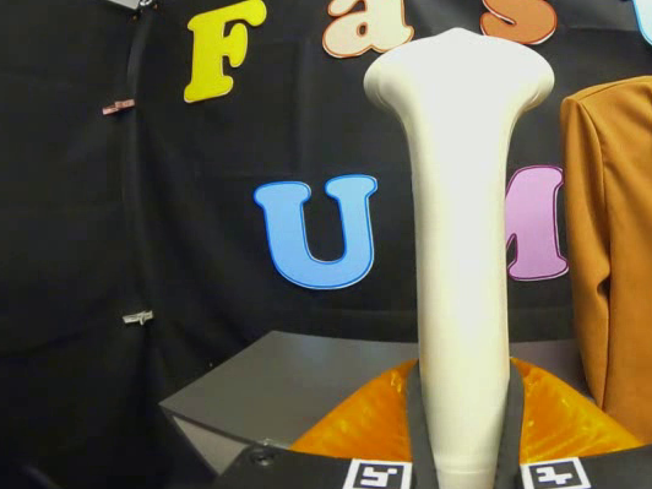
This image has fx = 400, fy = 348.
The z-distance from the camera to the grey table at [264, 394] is 51.1 cm.
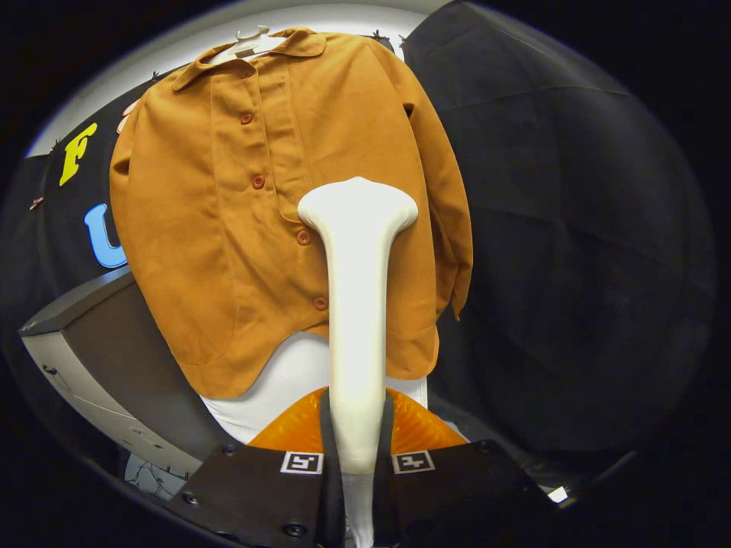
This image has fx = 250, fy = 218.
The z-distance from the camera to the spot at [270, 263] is 23.7 cm.
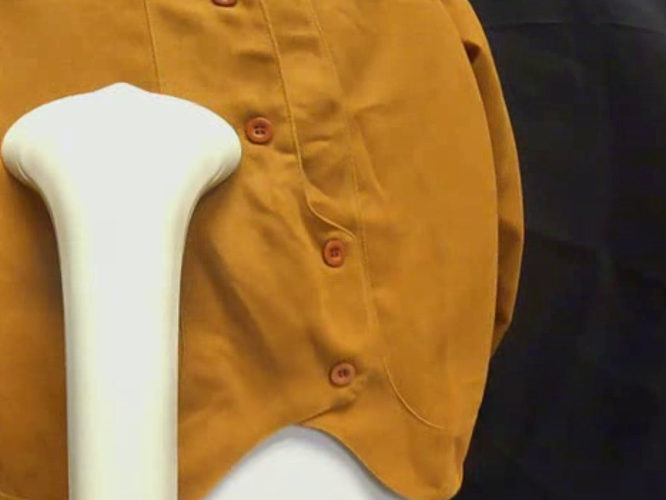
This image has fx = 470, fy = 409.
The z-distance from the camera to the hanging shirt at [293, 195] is 25.1 cm.
